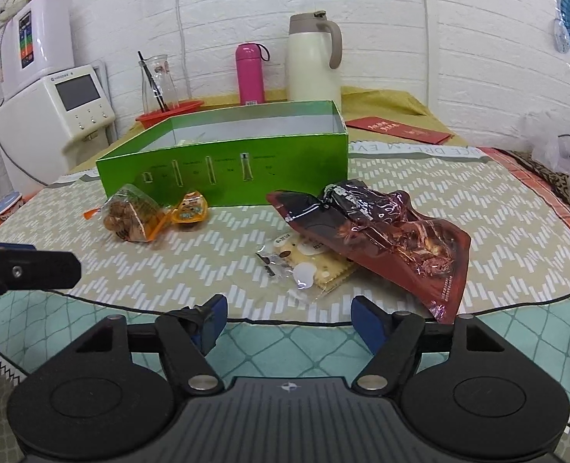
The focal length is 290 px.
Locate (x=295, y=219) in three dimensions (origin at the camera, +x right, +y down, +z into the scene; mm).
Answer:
(7, -8, 196)

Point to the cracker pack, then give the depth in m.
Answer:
[308, 265], 0.187 m

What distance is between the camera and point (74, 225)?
29.7 centimetres

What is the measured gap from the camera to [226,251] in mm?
227

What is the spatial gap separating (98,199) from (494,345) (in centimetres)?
45.2

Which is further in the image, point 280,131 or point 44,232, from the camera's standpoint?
point 280,131

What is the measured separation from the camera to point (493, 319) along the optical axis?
0.139m

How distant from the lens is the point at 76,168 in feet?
1.780

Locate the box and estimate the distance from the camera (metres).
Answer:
(227, 170), 0.265 metres

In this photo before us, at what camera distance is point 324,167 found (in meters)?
0.254

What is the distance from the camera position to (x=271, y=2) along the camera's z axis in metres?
0.569

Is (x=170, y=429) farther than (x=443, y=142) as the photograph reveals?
No

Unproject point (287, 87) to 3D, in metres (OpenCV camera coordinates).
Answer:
(0.006, -0.344, 0.632)

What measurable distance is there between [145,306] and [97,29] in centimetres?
96.6

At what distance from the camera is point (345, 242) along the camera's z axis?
18.2 cm

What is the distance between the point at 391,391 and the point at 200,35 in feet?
2.794

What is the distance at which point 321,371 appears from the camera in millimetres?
134

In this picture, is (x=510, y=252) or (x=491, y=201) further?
(x=491, y=201)

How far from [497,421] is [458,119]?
0.859 m
